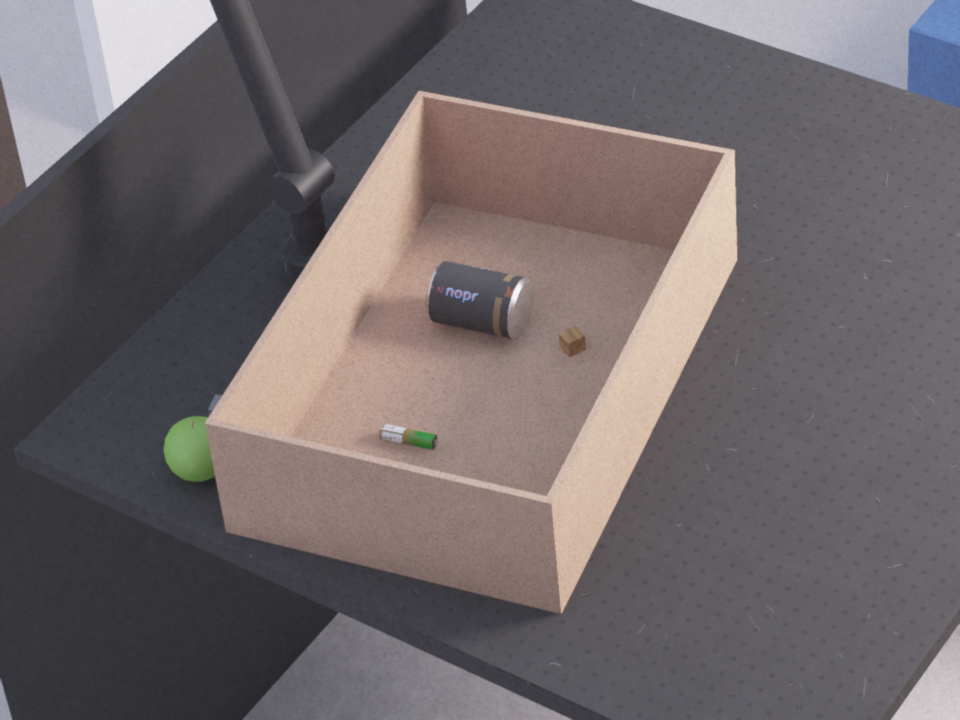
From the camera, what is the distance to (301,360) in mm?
3422

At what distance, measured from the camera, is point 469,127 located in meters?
3.616

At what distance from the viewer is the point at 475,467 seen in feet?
11.087

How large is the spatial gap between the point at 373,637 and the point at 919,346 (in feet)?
4.189

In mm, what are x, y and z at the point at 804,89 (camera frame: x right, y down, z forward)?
(415, -346, 3836)

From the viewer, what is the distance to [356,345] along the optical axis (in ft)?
11.625

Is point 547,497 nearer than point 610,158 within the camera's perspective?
Yes

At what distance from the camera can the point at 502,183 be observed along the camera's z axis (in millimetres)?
3658

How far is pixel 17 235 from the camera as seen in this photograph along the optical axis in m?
3.516

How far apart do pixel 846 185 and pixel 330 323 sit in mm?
682

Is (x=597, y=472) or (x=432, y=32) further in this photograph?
(x=432, y=32)

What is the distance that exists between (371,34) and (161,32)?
1401 mm

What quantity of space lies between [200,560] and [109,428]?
67.4 centimetres

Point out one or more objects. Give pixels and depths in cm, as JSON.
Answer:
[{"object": "battery", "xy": [408, 436], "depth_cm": 340.1}]

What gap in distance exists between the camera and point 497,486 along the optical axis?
3.120 m

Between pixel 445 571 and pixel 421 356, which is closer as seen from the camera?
pixel 445 571

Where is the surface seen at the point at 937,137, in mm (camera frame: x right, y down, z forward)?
(572, -278, 3745)

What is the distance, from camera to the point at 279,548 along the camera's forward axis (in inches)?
130.51
